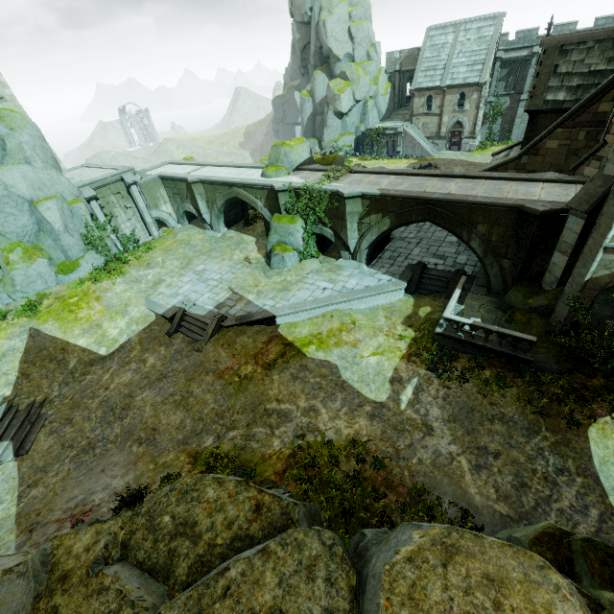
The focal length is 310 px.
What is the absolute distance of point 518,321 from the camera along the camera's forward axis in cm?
1362

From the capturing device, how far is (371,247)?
19.4m

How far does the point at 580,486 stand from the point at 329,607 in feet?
38.1

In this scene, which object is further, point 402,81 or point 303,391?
point 402,81

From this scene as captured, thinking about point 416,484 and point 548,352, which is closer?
point 416,484

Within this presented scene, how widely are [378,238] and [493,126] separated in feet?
120

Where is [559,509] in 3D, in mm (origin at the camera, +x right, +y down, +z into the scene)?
(8222, 6599, 9984)

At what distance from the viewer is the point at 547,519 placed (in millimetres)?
9867

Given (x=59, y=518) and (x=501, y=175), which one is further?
(x=501, y=175)

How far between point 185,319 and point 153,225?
14.0m

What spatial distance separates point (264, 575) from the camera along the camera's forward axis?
12.3 ft

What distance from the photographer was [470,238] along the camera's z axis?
15.5 meters

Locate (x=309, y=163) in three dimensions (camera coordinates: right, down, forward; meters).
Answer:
(0.18, -10.94, 23.42)

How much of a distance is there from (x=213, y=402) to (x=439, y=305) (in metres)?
13.3

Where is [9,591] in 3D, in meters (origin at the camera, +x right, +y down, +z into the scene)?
(-4.14, 3.95, 4.26)

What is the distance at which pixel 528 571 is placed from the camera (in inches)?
116

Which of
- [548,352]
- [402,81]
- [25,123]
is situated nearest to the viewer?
[548,352]

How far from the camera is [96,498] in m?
11.6

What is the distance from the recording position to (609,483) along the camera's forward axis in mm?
10242

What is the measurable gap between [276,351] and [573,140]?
20.2 metres

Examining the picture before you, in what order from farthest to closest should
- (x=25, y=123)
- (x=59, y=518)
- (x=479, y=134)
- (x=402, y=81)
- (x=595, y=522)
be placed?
(x=402, y=81)
(x=479, y=134)
(x=25, y=123)
(x=59, y=518)
(x=595, y=522)

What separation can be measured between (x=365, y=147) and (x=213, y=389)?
45277 mm

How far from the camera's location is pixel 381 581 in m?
3.27
